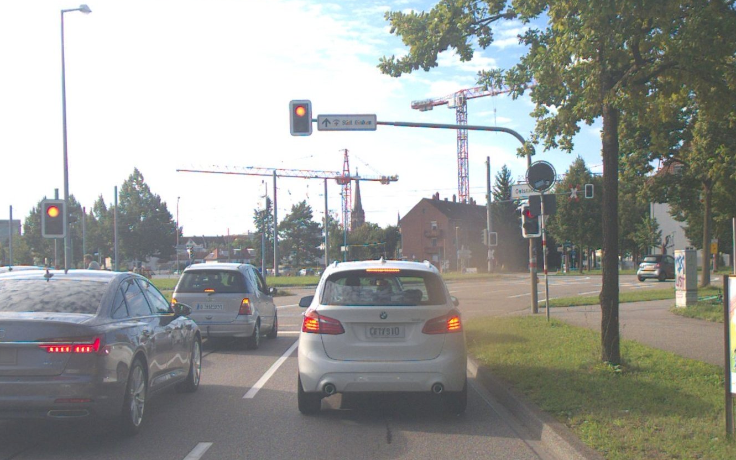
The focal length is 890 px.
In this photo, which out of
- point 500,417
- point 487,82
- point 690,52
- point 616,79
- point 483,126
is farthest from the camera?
point 483,126

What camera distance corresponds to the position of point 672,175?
115ft

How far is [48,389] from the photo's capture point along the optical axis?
7102 millimetres

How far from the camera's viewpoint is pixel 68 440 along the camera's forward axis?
7.13m

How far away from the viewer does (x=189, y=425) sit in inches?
342

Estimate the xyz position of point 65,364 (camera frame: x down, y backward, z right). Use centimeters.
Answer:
(103, -720, -244)

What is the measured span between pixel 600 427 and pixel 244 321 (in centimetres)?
996

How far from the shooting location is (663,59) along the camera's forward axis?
33.2ft

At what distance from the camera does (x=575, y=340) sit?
15.1m

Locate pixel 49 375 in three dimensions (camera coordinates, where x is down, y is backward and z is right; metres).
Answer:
(1.11, -7.16, -2.55)

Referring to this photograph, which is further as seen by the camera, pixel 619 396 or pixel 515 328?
pixel 515 328

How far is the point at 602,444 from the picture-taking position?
6.77 metres

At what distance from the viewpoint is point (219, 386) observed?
11.6 m

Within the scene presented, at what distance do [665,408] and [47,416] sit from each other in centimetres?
545

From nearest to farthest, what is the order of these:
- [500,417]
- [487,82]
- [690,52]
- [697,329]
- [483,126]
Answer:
[500,417], [690,52], [487,82], [697,329], [483,126]

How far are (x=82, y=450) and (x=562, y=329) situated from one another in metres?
12.1

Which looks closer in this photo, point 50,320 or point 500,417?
point 50,320

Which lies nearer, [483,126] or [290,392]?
[290,392]

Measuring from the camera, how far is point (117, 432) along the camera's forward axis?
24.4 feet

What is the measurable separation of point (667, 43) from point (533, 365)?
422 centimetres

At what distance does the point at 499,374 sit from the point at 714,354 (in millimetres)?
3555

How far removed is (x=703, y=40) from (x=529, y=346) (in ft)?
19.9

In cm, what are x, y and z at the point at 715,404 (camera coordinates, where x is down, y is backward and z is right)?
(157, -832, 328)
